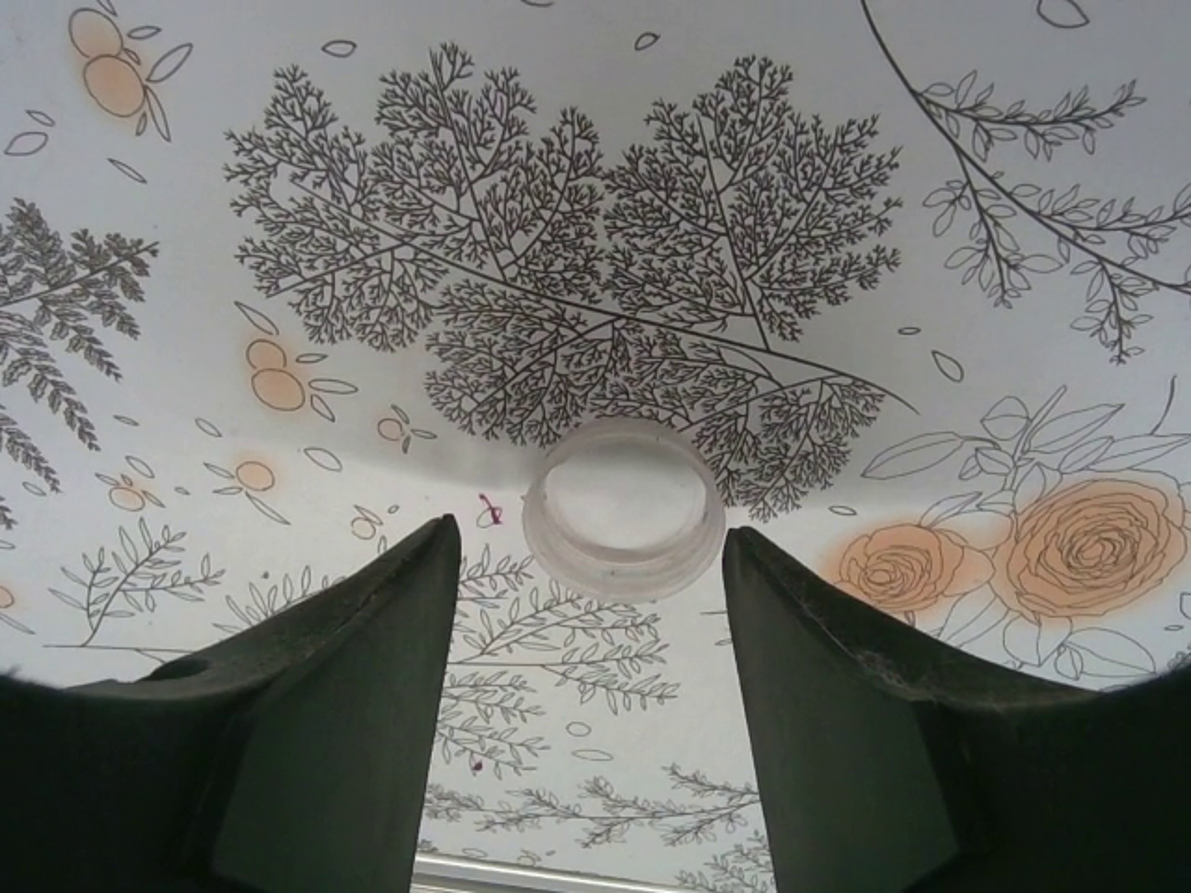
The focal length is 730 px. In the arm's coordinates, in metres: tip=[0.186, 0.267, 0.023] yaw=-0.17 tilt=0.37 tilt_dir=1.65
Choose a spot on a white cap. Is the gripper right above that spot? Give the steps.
White cap: at (624, 506)
Going straight down, the gripper lands at: (597, 499)
Gap right in the image ≈ 0.005 m
Gap up in the image ≈ -0.002 m
Image right, in the arm's axes = (cos(yaw), sin(yaw)) = (cos(-0.17), sin(-0.17)) = (0.986, -0.169)
Image up, in the arm's axes = (-sin(yaw), cos(yaw)) = (0.169, 0.986)
Move = gap right × image right + gap up × image up = 0.005 × (0.986, -0.169) + (-0.002) × (0.169, 0.986) = (0.005, -0.003) m
Target = tip + move = (0.186, 0.267) + (0.005, -0.003) = (0.191, 0.264) m
Length of the move = √(0.005² + (-0.003)²) = 0.006 m
Lined up (within 0.02 m)? 0.006 < 0.02, so yes
